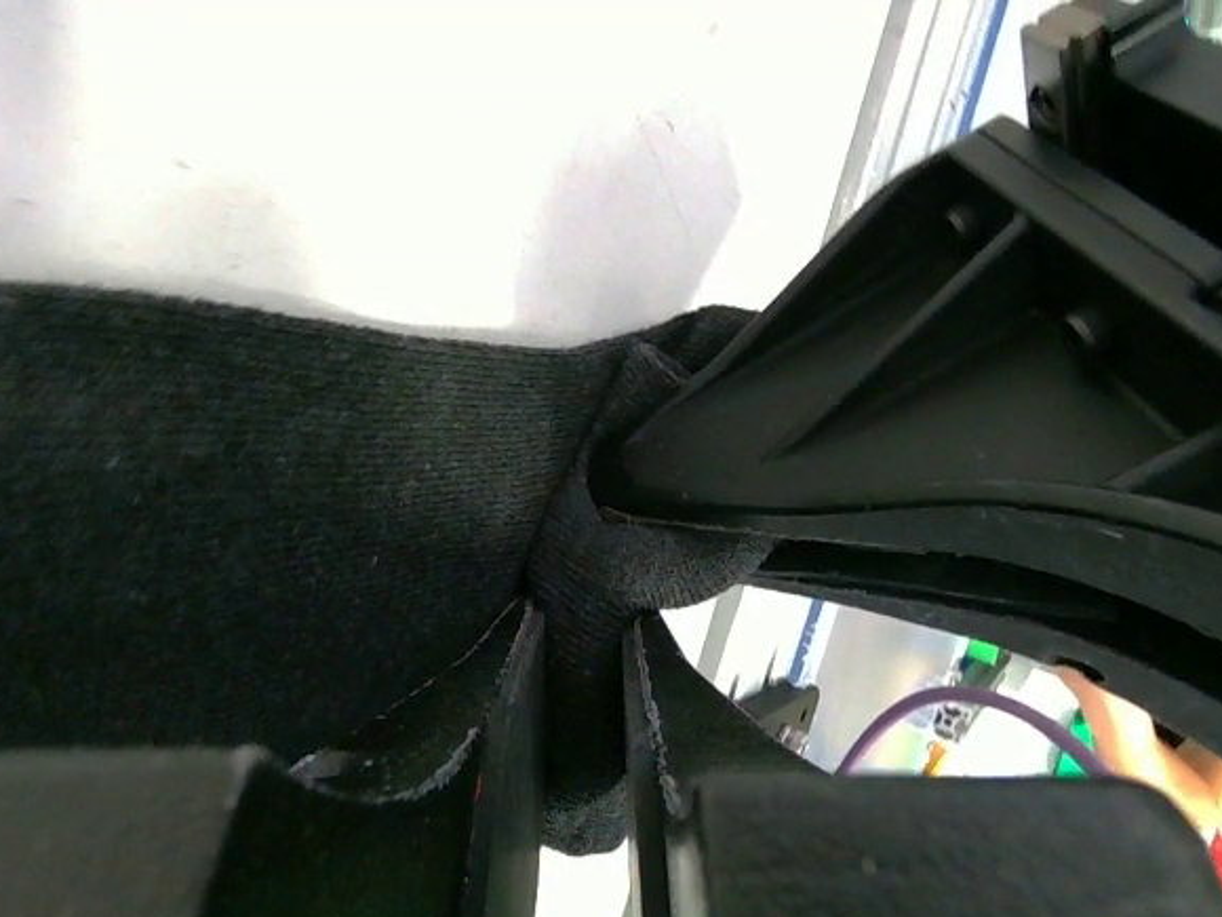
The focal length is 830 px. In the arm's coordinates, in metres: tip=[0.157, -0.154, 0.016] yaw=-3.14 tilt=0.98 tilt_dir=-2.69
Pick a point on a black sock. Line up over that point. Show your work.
Black sock: at (228, 528)
Where the gripper would land: (531, 581)
Error right in the picture ≈ -0.057 m
Error up in the picture ≈ 0.041 m
Picture right, in the arm's axes = (cos(yaw), sin(yaw)) = (cos(-3.14), sin(-3.14)) = (-1.000, -0.002)
Picture up, in the arm's axes = (-sin(yaw), cos(yaw)) = (0.002, -1.000)
Move = error right * picture right + error up * picture up = -0.057 * (-1.000, -0.002) + 0.041 * (0.002, -1.000) = (0.057, -0.041) m
New position = tip + move = (0.157, -0.154) + (0.057, -0.041) = (0.214, -0.195) m
Distance to move = sqrt(0.057^2 + (-0.041)^2) = 0.070 m
Lined up before moving (within 0.02 m)? 0.070 >= 0.02, so no
